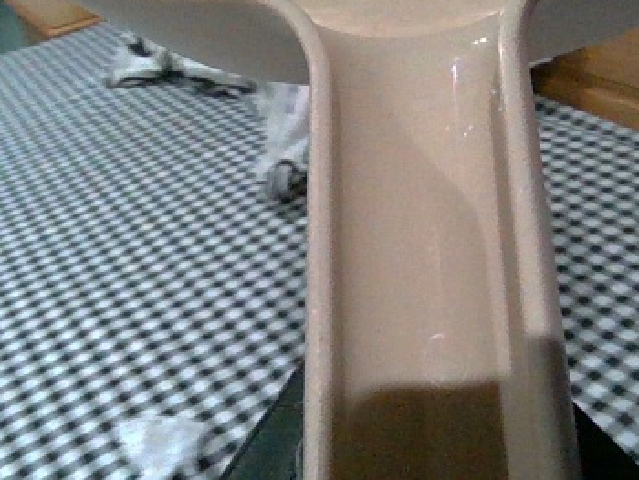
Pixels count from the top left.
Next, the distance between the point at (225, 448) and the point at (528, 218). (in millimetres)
425 mm
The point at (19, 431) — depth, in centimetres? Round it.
50 cm
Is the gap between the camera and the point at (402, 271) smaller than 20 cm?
yes
